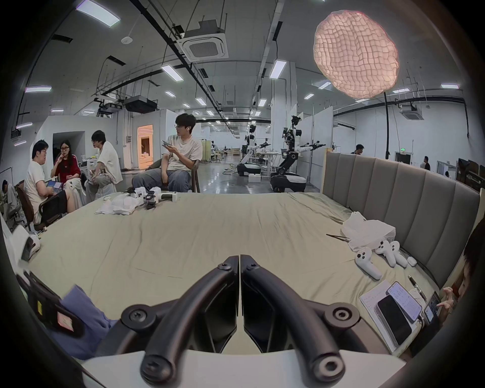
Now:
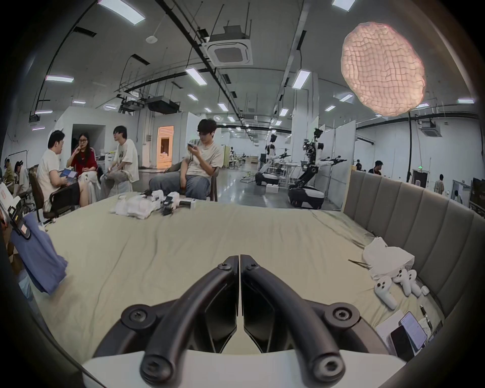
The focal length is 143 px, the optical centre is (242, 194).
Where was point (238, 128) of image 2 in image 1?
[218, 121]
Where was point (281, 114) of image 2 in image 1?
[260, 105]
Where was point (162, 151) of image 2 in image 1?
[143, 152]
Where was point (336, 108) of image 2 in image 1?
[315, 96]
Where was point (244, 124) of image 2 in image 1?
[224, 117]
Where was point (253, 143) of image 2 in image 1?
[234, 135]
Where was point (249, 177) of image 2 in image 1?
[232, 169]
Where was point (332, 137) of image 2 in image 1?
[310, 124]
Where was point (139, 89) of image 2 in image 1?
[116, 91]
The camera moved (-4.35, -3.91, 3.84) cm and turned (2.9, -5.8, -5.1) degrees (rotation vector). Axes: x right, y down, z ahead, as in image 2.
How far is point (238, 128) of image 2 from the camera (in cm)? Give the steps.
In image 1: (218, 121)
Lens distortion: too large to triangulate
Estimated depth ≈ 732.1 cm
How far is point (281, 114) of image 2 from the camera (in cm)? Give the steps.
In image 1: (260, 105)
Lens distortion: too large to triangulate
Estimated depth ≈ 635.5 cm
